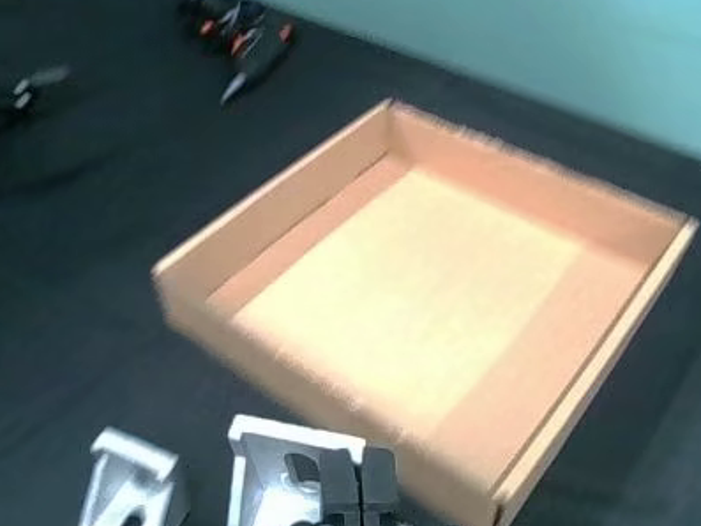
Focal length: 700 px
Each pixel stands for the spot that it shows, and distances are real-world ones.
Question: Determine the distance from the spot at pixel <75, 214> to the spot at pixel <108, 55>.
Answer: I'd say 0.214 metres.

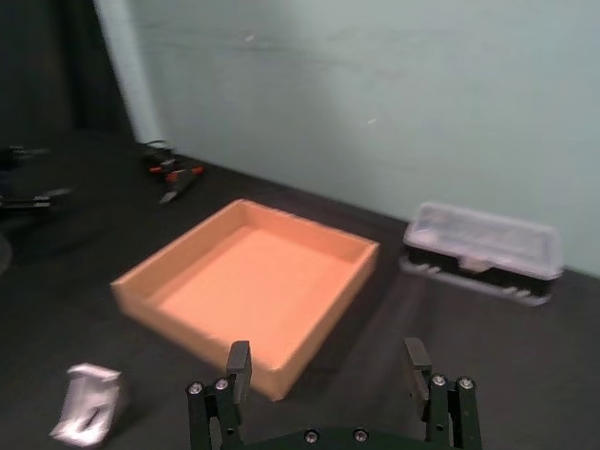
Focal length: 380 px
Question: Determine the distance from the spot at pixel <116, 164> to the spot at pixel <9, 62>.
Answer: I'd say 0.375 metres.

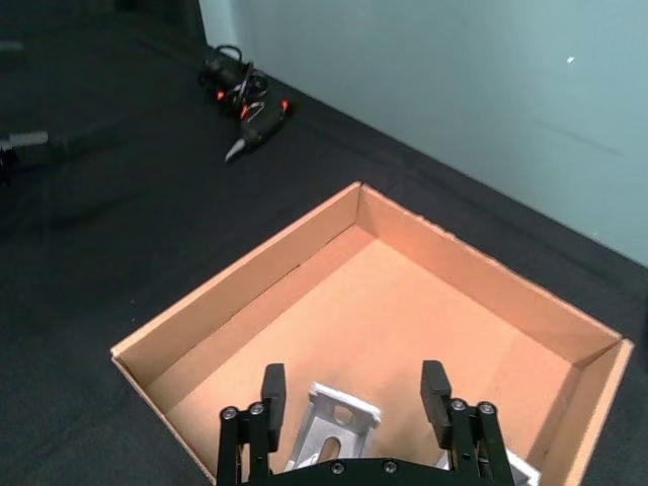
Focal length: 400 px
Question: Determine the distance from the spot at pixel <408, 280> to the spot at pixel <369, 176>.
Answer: I'd say 0.125 metres.

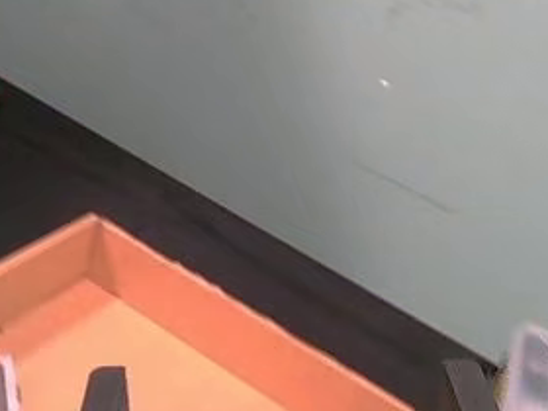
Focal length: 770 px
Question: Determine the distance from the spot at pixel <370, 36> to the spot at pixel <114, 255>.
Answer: I'd say 0.405 metres.

